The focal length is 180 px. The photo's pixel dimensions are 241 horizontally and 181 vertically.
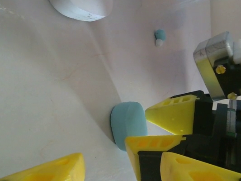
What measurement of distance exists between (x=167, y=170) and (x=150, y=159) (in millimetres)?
59

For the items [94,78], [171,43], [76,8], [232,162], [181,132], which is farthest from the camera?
[171,43]

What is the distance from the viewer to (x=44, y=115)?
134 mm

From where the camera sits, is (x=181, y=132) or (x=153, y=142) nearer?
(x=153, y=142)

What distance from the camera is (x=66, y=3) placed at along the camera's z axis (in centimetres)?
13.4

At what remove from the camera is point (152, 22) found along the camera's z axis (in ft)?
0.967

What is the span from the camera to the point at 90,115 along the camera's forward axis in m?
0.172

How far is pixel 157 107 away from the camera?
209 millimetres

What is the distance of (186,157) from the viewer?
0.081 m

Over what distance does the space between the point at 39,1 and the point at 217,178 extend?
0.518 feet

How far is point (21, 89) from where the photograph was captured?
0.122 metres

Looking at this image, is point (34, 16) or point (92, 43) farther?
point (92, 43)

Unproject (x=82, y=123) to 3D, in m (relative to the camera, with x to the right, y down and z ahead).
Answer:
(-0.035, 0.031, 0.164)

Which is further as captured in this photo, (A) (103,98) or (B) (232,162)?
(A) (103,98)

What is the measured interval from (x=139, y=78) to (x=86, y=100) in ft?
0.340

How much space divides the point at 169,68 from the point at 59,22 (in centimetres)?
24.4

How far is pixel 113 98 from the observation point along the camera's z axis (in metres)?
0.203

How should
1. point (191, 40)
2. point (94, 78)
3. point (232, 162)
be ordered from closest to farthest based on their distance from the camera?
point (232, 162), point (94, 78), point (191, 40)

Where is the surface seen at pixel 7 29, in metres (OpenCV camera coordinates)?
(-0.075, -0.040, 0.117)

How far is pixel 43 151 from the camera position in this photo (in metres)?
0.132

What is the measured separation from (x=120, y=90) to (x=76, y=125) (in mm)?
75

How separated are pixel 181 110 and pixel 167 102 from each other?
2.2 cm

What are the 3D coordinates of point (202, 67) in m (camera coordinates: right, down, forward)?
(0.056, -0.016, 0.121)
